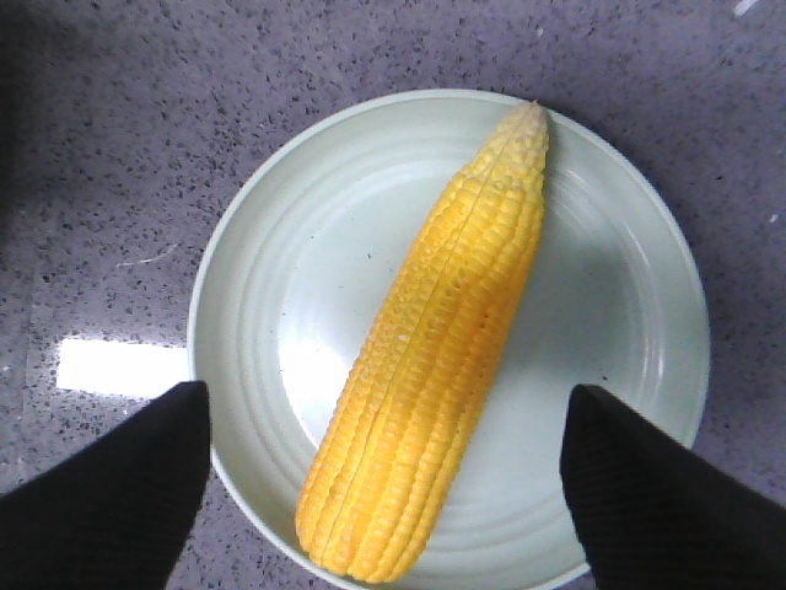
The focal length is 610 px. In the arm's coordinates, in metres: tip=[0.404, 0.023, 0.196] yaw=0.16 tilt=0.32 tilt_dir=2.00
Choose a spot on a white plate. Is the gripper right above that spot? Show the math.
White plate: pixel (307, 248)
Where the gripper would land: (409, 345)
Error right in the image ≈ -0.044 m
Error up in the image ≈ 0.032 m
Image right, in the arm's axes = (cos(yaw), sin(yaw)) = (cos(0.16), sin(0.16)) = (0.987, 0.159)
Image up, in the arm's axes = (-sin(yaw), cos(yaw)) = (-0.159, 0.987)
Move = error right * image right + error up * image up = -0.044 * (0.987, 0.159) + 0.032 * (-0.159, 0.987) = (-0.049, 0.025) m
Target = tip + move = (0.404, 0.023) + (-0.049, 0.025) = (0.355, 0.048) m
Length of the move = sqrt((-0.049)^2 + 0.025^2) = 0.055 m
Lined up (within 0.02 m)? 0.055 >= 0.02, so no
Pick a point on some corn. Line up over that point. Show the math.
Corn: pixel (421, 375)
Where the gripper would land: (409, 345)
Error right in the image ≈ 0.004 m
Error up in the image ≈ -0.010 m
Image right, in the arm's axes = (cos(yaw), sin(yaw)) = (cos(0.16), sin(0.16)) = (0.987, 0.159)
Image up, in the arm's axes = (-sin(yaw), cos(yaw)) = (-0.159, 0.987)
Move = error right * image right + error up * image up = 0.004 * (0.987, 0.159) + (-0.010) * (-0.159, 0.987) = (0.006, -0.009) m
Target = tip + move = (0.404, 0.023) + (0.006, -0.009) = (0.410, 0.014) m
Length of the move = sqrt(0.006^2 + (-0.009)^2) = 0.011 m
Lined up already (within 0.02 m)? 0.011 < 0.02, so yes
